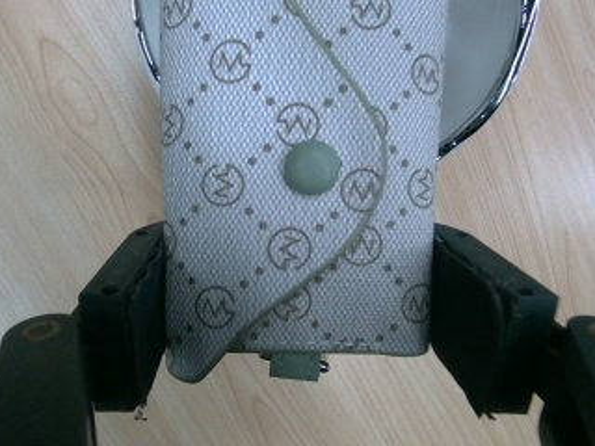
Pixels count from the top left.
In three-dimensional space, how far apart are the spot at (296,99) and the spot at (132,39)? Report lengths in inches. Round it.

6 in

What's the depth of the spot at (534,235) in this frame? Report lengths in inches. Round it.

11 in

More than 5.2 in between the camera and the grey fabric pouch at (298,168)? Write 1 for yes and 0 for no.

0

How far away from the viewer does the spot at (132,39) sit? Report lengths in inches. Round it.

7 in

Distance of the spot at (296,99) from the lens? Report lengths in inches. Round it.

3 in

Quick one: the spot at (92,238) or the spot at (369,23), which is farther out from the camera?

the spot at (92,238)

